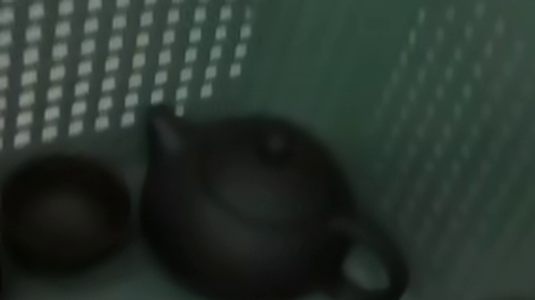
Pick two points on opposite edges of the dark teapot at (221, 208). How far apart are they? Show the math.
Real span ≈ 9.1 cm
Opposite edges: (140, 200), (372, 223)
Span in the image = √((372 - 140)² + (223 - 200)²) = 233 px
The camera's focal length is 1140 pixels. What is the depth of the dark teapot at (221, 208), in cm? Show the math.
Distance from the camera = focal length × real span / span in the image = 1140 × 9.1 / 233 = 44.5 cm
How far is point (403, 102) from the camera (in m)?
0.453
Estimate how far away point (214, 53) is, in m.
0.454
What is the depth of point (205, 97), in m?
0.467
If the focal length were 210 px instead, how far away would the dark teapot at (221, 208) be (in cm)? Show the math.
Distance from the camera = focal length × real span / span in the image = 210 × 9.1 / 233 = 8.2 cm
